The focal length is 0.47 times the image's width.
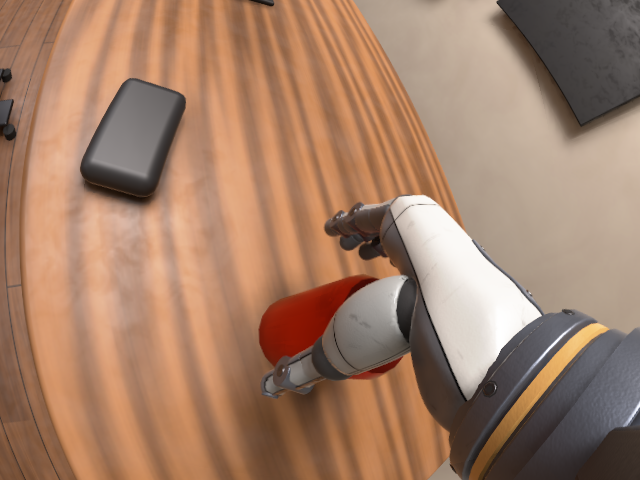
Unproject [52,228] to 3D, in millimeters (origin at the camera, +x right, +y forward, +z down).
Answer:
(-231, 189, -10)

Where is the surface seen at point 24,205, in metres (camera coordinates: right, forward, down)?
(-0.261, 0.175, -0.030)

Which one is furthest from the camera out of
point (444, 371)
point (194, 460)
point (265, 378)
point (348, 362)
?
point (194, 460)

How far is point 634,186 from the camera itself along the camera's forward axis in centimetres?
60.2

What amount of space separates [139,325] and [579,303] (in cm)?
125.1

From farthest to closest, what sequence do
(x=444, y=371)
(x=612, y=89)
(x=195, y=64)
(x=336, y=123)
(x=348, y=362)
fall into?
(x=612, y=89) > (x=336, y=123) > (x=195, y=64) > (x=348, y=362) > (x=444, y=371)

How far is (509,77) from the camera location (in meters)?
0.899

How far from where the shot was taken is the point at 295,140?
15.15 inches

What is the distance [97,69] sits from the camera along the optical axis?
9.60 inches

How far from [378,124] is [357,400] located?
17.78 inches

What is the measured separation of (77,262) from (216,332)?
0.459 ft

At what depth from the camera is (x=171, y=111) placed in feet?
0.850

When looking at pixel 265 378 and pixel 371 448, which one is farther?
pixel 371 448

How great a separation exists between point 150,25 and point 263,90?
7.82 inches

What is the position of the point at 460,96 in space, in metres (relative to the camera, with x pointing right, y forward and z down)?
(0.593, 1.085, -0.605)

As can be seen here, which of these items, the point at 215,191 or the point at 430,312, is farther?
the point at 215,191

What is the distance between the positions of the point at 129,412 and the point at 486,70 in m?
1.410

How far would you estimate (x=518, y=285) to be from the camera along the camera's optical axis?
76 mm

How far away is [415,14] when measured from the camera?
114.7 cm

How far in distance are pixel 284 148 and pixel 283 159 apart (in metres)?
0.018

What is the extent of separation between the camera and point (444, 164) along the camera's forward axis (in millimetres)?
1205

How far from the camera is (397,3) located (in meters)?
1.205

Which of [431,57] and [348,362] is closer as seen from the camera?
[348,362]
